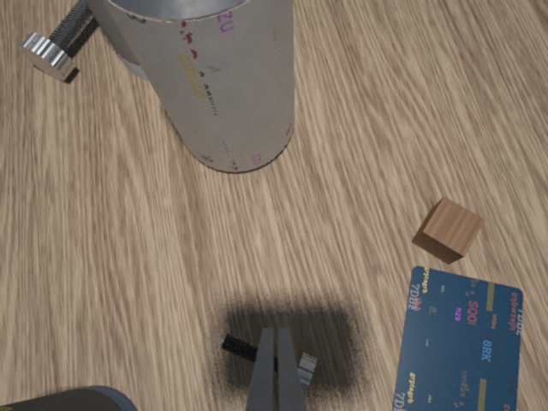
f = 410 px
1. Say which is more distant from the camera: the can at pixel (218, 73) or the card at pixel (459, 344).
Farther: the card
2. Along the viewing direction, how far away is the cube at pixel (448, 230)?
0.192 metres from the camera.
3. The bolt at pixel (252, 352) or the spot at (177, 170): which one is nearer the camera?
The bolt at pixel (252, 352), it seems.
4. How far into the scene is the spot at (7, 32), counting from the camera?
Close to 0.271 metres.
5. What's the camera depth reading for the spot at (229, 306)?
It's 0.208 metres away.
